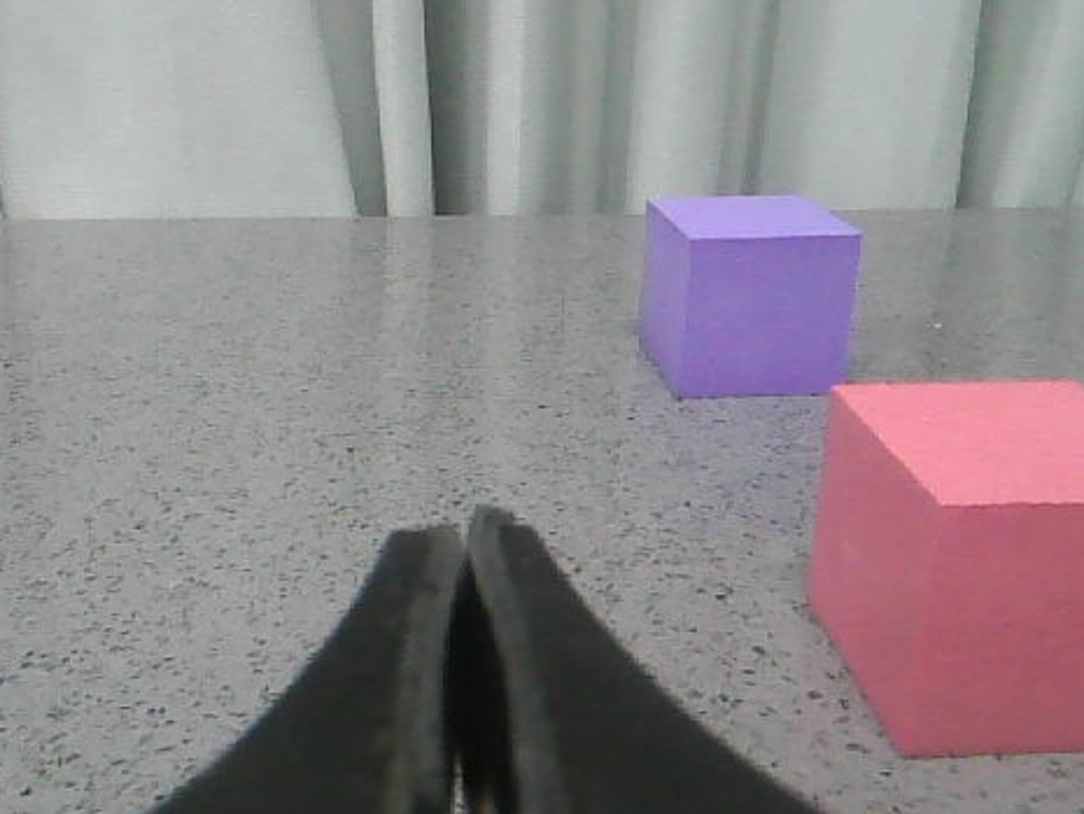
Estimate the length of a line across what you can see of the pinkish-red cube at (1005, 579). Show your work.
Physical span ≈ 8.2 cm
Edges: (1005, 383), (1005, 752)
Span in the image = 752 − 383 = 369 px
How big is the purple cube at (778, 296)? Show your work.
Physical span ≈ 7.8 cm
Edges: (644, 296), (854, 296)
Span in the image = 854 − 644 = 210 px
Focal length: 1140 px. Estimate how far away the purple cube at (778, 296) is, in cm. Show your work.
Depth = focal length × physical span ÷ span in the image = 1140 × 7.8 ÷ 210 = 42.3 cm
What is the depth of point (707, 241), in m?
0.390
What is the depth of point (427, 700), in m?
0.084
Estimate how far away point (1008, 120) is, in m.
0.673
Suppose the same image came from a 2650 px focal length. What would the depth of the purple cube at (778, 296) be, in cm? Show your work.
Depth = focal length × physical span ÷ span in the image = 2650 × 7.8 ÷ 210 = 98.4 cm
